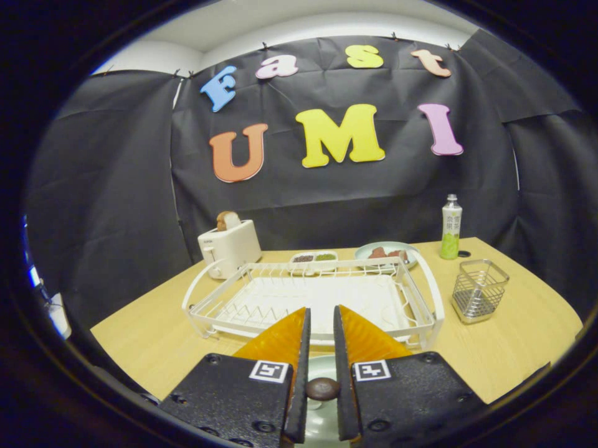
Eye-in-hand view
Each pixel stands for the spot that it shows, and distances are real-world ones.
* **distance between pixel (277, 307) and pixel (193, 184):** 81 cm
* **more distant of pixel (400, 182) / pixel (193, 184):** Pixel (193, 184)
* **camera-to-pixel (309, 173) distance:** 79 cm
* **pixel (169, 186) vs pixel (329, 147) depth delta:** 14 cm
